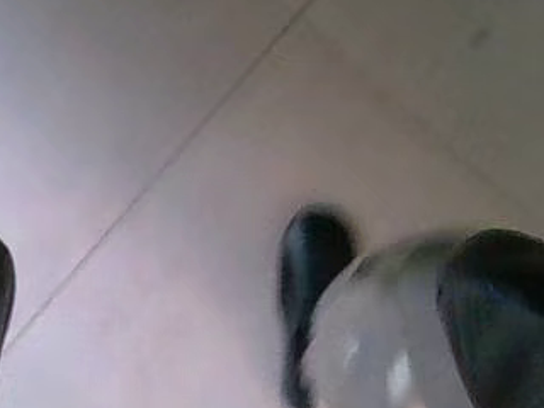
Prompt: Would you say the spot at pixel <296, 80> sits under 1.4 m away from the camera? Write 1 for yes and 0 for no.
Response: 1

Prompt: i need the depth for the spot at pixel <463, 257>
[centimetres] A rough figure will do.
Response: About 10 cm

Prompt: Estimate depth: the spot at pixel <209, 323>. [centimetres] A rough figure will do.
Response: About 62 cm

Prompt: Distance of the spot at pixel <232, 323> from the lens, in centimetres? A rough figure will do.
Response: About 62 cm

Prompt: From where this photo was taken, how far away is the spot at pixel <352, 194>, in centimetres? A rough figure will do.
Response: About 63 cm

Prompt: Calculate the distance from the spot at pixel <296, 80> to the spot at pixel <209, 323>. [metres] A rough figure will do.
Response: About 0.23 m

